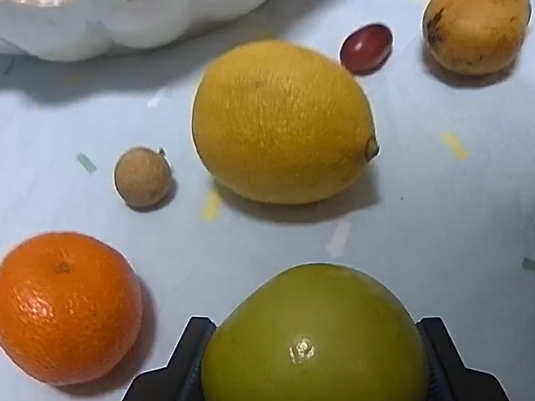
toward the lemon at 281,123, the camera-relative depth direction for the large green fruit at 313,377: farther
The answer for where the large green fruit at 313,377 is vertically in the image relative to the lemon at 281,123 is down.
